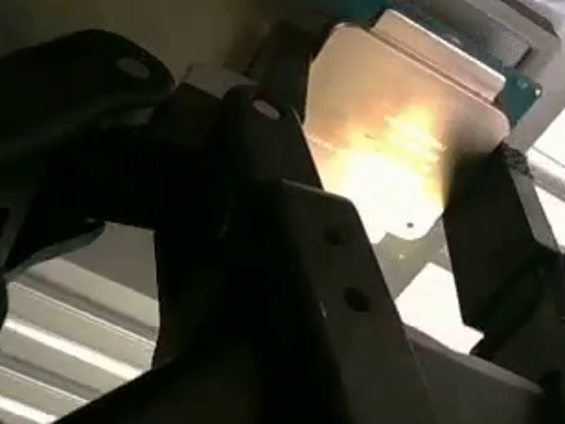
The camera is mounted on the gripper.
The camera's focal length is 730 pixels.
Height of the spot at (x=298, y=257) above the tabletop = 4.4 inches.
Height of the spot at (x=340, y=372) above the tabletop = 5.0 inches.
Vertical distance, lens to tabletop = 6.9 inches.
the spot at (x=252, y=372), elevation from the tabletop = 4.8 inches.
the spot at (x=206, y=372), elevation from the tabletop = 4.8 inches.
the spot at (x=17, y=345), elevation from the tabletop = 0.0 inches.
